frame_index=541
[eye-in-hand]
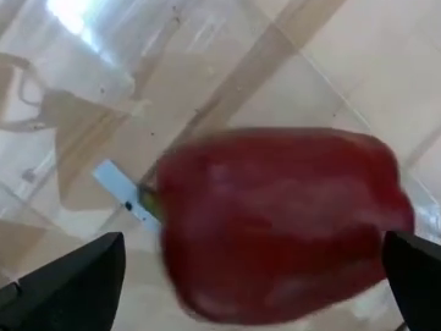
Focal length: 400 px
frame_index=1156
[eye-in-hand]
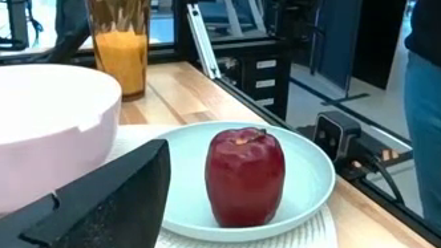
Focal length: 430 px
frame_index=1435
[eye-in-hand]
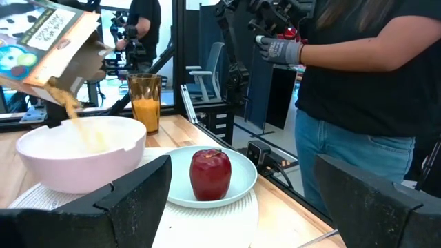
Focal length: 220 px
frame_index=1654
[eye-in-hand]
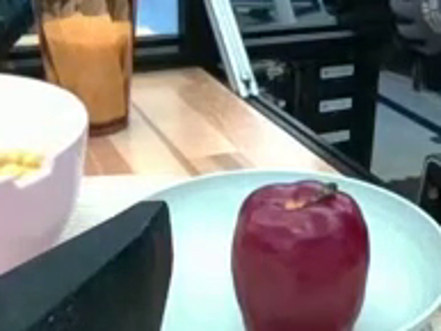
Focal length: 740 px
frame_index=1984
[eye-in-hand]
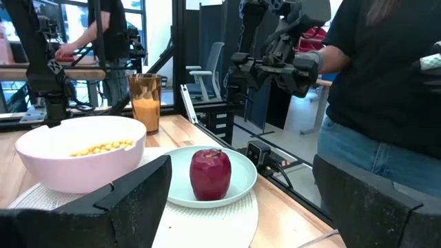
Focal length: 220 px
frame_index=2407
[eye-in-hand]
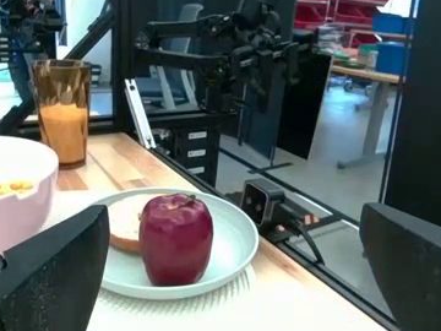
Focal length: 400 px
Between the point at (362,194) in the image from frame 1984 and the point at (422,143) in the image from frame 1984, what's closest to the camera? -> the point at (362,194) in the image from frame 1984
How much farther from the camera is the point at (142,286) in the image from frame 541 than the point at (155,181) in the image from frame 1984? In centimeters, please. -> 8.8 cm
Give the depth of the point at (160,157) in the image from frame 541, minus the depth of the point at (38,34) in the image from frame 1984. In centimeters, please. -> -31.3 cm
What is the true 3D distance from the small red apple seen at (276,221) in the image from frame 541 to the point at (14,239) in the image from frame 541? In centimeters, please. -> ~11.5 cm
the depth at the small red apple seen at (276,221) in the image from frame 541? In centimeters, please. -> ~11.2 cm
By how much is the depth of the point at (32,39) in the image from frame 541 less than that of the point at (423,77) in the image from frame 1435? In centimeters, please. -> 36.3 cm
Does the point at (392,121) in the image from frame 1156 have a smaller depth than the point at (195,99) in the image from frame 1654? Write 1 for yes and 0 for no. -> 0
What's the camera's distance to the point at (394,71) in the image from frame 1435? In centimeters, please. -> ~52.3 cm
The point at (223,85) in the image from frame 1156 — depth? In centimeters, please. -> ~72.7 cm
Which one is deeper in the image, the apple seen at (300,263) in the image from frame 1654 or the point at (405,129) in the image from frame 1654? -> the point at (405,129) in the image from frame 1654
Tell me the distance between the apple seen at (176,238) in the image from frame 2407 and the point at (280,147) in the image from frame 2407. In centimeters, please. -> ~337.0 cm
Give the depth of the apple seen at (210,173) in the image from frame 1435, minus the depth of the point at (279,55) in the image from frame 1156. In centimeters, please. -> -60.4 cm
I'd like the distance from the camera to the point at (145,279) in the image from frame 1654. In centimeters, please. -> ~9.9 cm
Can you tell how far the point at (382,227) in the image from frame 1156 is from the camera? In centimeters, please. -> ~38.1 cm
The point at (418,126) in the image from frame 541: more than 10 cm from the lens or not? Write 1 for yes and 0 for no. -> 1
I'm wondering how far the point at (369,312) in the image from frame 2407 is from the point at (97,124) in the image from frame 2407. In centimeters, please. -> ~62.3 cm
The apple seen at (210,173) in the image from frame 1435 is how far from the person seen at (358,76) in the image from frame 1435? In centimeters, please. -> ~48.3 cm
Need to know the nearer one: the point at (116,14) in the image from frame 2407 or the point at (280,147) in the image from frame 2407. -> the point at (116,14) in the image from frame 2407
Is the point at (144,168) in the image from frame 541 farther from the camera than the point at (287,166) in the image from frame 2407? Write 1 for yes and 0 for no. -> 0
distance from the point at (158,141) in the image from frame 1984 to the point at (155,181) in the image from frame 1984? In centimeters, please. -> ~52.8 cm
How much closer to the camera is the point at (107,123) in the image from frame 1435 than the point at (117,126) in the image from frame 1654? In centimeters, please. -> 21.2 cm
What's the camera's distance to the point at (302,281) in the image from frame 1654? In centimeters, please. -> ~33.0 cm
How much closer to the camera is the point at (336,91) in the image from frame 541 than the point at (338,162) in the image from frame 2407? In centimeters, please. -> 342.4 cm
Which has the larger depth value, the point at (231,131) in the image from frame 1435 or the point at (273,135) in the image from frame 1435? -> the point at (273,135) in the image from frame 1435
